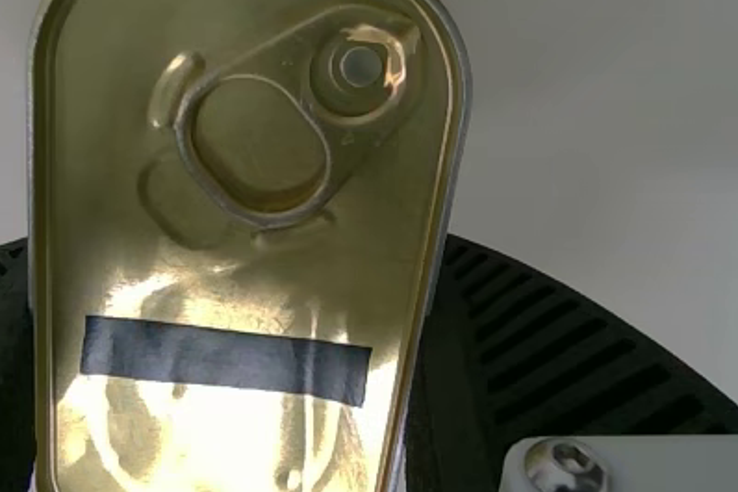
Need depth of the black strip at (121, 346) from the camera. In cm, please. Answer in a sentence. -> The black strip at (121, 346) lies at roughly 9.7 cm from the camera.
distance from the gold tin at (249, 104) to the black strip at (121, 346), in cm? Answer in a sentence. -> The black strip at (121, 346) lies at a distance from the gold tin at (249, 104) of about 3.6 cm.
